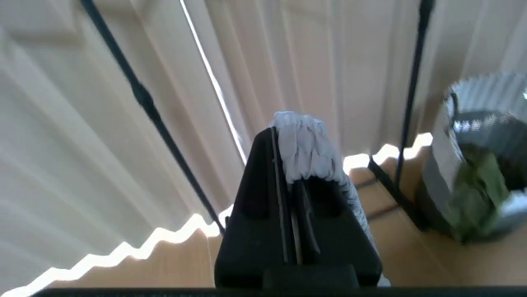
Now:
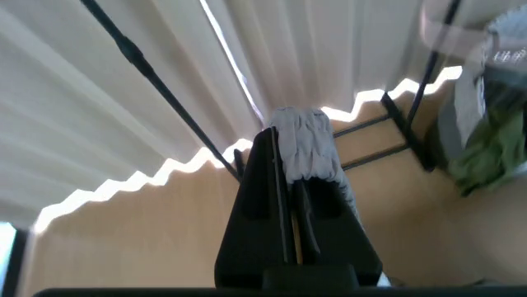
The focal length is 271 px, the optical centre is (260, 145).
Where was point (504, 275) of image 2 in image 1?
out of view
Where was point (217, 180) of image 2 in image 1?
[207, 250]
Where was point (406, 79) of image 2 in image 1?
[387, 144]
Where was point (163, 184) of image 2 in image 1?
[146, 257]
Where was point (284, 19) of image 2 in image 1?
[275, 85]
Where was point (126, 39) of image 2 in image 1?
[139, 83]
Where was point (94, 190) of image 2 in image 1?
[70, 267]
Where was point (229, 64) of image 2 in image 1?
[226, 124]
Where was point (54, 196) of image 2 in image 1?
[19, 274]
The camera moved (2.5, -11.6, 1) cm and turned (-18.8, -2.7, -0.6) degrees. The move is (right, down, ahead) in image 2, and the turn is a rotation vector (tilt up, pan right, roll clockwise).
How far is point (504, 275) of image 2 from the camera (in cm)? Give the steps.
In image 1: out of view, so can't triangulate
Estimated depth: about 85.6 cm
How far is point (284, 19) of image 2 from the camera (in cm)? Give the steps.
In image 1: (275, 85)
Lens distortion: small
Corrected for the turn = (275, 85) rotated by (18.8, 2.7, 0.6) degrees = (292, -20)
Parallax in y = -20 - 19 = -39 px
Pixels from centre = -20 - 145 = -165 px
Depth = (focal length * move down - pixels from centre * move ahead) / parallax = (271 * (-11.6) - (-165) * 1) / (-39) = (-3143.6 - (-165)) / (-39) = -2978.6 / (-39) = 76.4 cm
